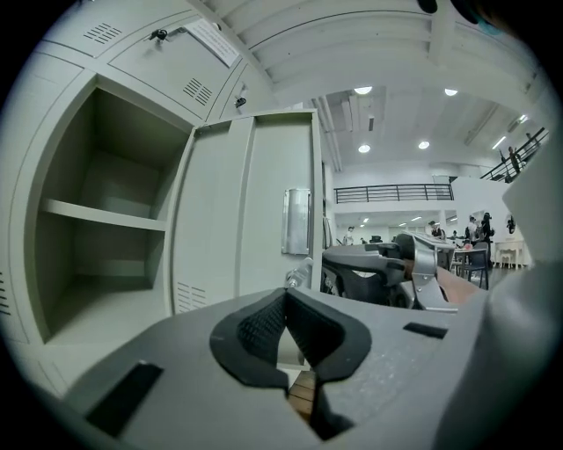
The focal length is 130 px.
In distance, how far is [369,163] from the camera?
523.4 cm

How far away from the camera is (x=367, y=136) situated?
397.3 cm

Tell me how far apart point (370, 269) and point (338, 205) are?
20.132ft

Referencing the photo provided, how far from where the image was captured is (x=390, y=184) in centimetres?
473.6

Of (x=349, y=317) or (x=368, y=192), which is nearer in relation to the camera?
(x=349, y=317)

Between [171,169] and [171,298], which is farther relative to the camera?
[171,169]

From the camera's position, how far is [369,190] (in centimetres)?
516.5

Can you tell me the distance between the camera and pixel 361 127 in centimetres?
369.2

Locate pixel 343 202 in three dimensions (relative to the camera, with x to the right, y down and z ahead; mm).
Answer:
(2743, -1011, 5650)

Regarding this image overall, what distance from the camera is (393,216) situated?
4662mm

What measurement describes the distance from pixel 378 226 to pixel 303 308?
21.217 feet

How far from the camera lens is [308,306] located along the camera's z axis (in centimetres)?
7.6

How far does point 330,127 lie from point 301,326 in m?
5.296

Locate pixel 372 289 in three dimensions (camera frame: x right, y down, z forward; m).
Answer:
(0.122, 0.088, 0.150)

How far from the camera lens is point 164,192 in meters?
0.308

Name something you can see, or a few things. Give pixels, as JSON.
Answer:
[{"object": "door", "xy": [255, 210]}]

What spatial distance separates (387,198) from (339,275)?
6507 millimetres
